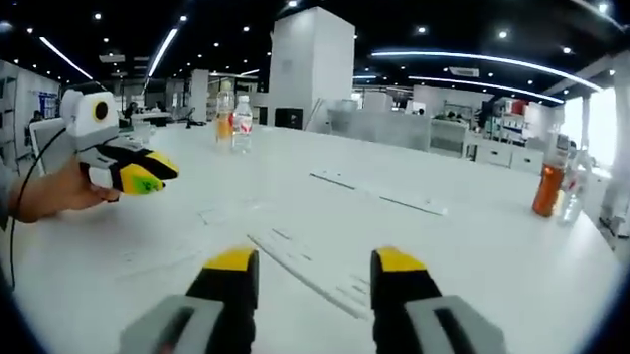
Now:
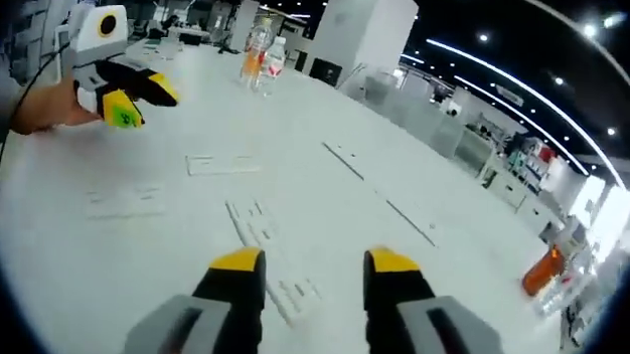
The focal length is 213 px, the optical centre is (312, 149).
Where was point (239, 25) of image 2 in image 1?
[195, 98]
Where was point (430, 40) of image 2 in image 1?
[375, 53]
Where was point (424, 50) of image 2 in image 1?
[373, 65]
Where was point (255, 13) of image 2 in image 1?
[207, 82]
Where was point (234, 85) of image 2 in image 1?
[214, 151]
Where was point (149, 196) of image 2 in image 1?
[179, 247]
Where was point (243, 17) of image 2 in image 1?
[197, 89]
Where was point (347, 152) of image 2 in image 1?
[333, 173]
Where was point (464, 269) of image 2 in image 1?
[473, 222]
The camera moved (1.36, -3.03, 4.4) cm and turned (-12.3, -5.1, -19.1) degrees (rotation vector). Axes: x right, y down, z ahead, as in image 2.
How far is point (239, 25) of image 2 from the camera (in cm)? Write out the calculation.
Same point in image 1: (195, 98)
Lens distortion: too large to triangulate
Depth by eye ≈ 487.3 cm
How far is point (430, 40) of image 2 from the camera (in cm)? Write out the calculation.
Same point in image 1: (375, 53)
Lens distortion: too large to triangulate
Depth by eye ≈ 411.1 cm
